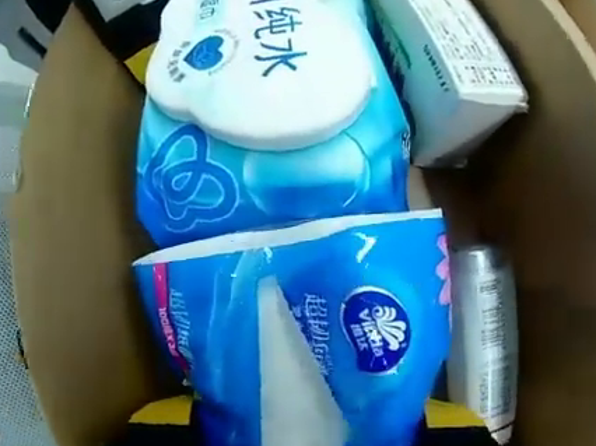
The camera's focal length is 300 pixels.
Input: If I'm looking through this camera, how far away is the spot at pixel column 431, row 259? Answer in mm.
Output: 71 millimeters
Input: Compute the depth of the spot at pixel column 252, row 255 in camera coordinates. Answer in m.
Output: 0.073 meters
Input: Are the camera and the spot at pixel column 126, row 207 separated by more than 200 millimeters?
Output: no
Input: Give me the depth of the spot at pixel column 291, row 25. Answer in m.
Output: 0.079 meters
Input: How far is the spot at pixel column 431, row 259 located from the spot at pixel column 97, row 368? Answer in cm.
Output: 10.5 centimeters
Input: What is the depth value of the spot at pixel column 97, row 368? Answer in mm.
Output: 68 millimeters
